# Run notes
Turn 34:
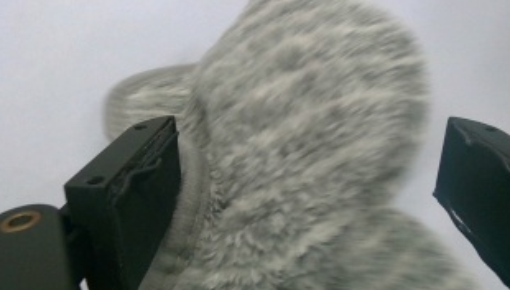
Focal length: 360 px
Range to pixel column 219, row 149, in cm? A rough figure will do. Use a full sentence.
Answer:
The distance from the camera to pixel column 219, row 149 is 13 cm.
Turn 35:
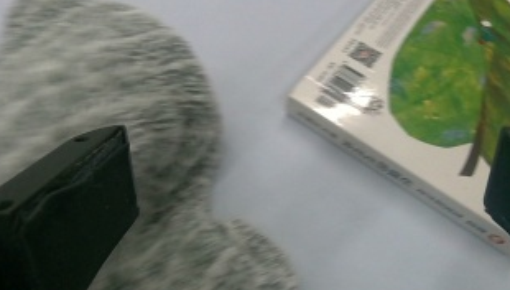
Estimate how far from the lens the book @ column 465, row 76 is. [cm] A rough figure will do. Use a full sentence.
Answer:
The picture puts the book @ column 465, row 76 at a depth of 18 cm.
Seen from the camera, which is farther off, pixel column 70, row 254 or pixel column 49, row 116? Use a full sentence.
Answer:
For pixel column 70, row 254 versus pixel column 49, row 116, the deeper object is pixel column 49, row 116.
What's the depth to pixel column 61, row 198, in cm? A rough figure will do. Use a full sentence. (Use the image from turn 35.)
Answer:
The distance from the camera to pixel column 61, row 198 is 6 cm.
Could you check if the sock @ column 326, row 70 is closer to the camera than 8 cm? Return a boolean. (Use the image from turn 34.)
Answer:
false
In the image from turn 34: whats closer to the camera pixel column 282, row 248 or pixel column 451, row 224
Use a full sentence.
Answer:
Of pixel column 282, row 248 and pixel column 451, row 224, the lower depth value goes to pixel column 282, row 248.
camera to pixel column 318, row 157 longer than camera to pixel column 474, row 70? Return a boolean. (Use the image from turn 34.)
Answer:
false
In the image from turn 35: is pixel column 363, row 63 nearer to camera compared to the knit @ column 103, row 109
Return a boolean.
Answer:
false
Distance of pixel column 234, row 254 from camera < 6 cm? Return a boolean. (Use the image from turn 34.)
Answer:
false
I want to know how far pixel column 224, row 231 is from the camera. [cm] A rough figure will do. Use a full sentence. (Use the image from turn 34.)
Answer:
In camera coordinates, pixel column 224, row 231 has a depth of 11 cm.
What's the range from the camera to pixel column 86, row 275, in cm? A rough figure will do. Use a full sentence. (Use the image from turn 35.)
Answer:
Pixel column 86, row 275 lies at roughly 7 cm from the camera.
